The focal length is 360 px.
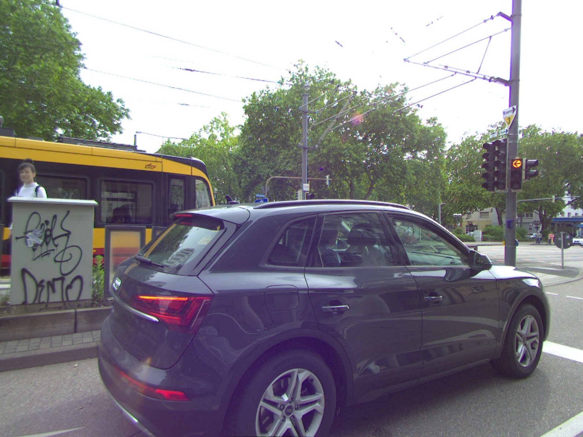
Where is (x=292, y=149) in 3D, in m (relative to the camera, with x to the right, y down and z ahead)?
(0.05, -8.13, 44.21)

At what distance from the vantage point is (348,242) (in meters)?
3.07

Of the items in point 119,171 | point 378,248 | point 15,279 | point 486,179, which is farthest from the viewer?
point 486,179

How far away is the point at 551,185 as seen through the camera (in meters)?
61.3

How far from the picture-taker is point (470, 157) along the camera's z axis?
7361cm

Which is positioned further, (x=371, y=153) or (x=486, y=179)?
(x=371, y=153)

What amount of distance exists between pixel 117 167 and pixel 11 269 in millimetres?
6404

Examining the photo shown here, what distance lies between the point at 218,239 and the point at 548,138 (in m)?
74.5

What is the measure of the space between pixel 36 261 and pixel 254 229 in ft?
10.2

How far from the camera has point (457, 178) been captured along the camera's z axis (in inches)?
3027

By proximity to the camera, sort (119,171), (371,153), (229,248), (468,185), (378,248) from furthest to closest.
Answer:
(468,185) > (371,153) > (119,171) > (378,248) > (229,248)

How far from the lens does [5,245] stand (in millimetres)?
3768

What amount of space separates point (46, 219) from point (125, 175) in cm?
621

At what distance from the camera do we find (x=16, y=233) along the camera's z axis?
3.78 m

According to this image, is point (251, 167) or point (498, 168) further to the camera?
point (251, 167)

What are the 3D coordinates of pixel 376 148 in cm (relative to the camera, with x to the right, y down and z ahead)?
(901, -716, 3887)

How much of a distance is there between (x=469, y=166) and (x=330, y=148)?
50463 mm

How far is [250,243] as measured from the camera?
219 cm

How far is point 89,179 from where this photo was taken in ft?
30.2

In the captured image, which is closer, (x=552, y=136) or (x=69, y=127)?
(x=69, y=127)

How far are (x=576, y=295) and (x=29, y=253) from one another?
9.81 meters

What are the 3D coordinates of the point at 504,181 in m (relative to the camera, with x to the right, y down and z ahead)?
(5.93, -0.98, 10.37)

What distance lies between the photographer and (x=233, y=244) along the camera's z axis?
2.17 metres
